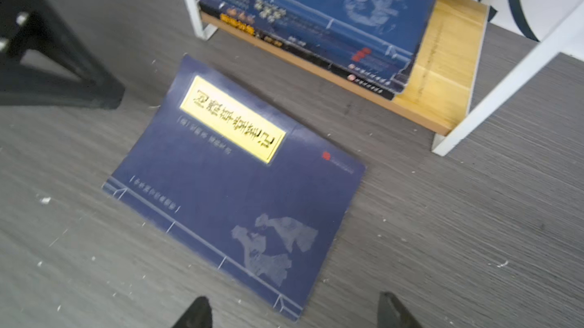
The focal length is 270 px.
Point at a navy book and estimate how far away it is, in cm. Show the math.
Pixel: (235, 179)
Edges: (146, 128), (331, 244)
Apparent size = √((331 - 146)² + (244 - 128)²) = 218 px
Actual size ≈ 18.9 cm
Depth = focal length · actual size / apparent size = 270 · 18.9 / 218 = 23.4 cm
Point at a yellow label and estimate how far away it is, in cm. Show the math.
Pixel: (208, 103)
Edges: (187, 91), (277, 148)
Apparent size = √((277 - 187)² + (148 - 91)²) = 107 px
Actual size ≈ 10.0 cm
Depth = focal length · actual size / apparent size = 270 · 10.0 / 107 = 25.2 cm
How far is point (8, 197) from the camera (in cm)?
22.3
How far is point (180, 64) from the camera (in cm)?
27.4
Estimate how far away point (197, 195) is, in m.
0.233
